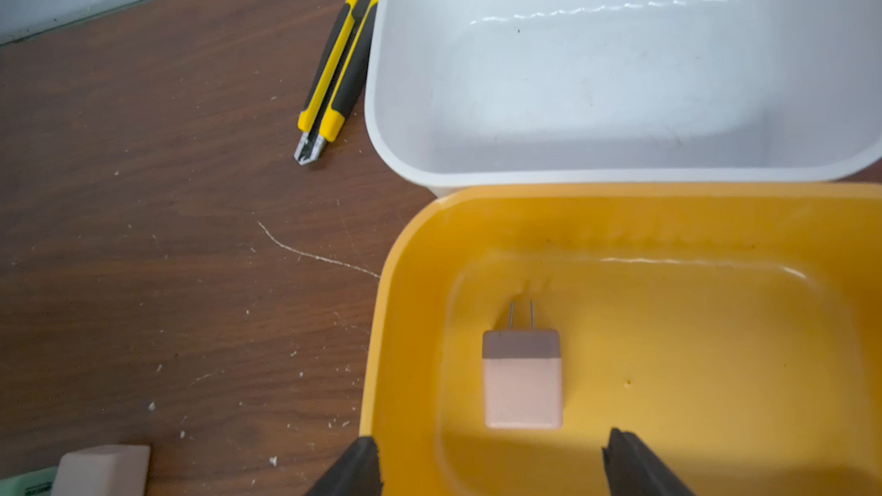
The side offset from the fingertips to the yellow bin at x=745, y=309 works out to 5.7 inches right.
In the pointing direction, the distance still to close between the jaws and the yellow bin is 3.8 inches.
